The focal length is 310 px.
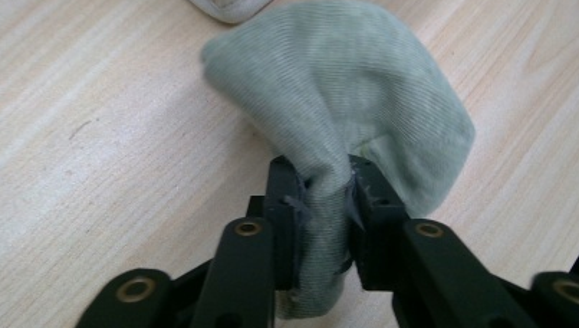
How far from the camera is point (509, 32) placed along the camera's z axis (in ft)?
0.476

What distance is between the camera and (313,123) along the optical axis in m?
0.085

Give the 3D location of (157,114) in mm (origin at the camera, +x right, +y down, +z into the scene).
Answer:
(-50, -19, 118)

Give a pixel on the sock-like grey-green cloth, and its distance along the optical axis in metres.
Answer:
(341, 101), 0.095 metres

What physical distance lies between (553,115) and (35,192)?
215mm

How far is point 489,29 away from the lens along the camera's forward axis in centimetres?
14.4

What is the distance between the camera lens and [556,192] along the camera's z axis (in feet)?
0.443

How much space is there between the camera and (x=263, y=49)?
0.084 meters

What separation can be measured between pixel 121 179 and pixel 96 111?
0.027 metres

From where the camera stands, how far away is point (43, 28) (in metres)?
0.117

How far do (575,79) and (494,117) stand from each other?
0.049 meters

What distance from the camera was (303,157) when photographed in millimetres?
86

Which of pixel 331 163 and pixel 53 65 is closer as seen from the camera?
pixel 331 163

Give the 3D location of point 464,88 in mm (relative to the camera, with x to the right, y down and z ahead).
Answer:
(78, -34, 137)

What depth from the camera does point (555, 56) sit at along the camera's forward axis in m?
0.146

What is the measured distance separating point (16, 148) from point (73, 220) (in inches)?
1.28

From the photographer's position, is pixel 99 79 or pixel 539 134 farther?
pixel 539 134
